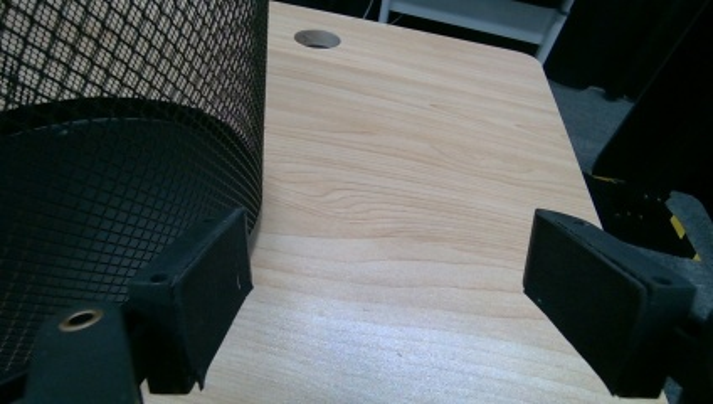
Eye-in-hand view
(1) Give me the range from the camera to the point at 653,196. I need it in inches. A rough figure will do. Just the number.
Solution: 45
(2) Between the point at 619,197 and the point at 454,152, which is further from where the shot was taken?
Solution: point at 619,197
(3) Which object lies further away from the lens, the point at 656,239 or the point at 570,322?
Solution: point at 656,239
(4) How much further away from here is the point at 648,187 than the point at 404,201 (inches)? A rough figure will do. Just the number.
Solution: 35
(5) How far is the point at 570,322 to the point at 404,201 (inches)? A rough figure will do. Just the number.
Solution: 6
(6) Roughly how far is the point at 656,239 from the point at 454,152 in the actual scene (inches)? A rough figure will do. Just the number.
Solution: 48
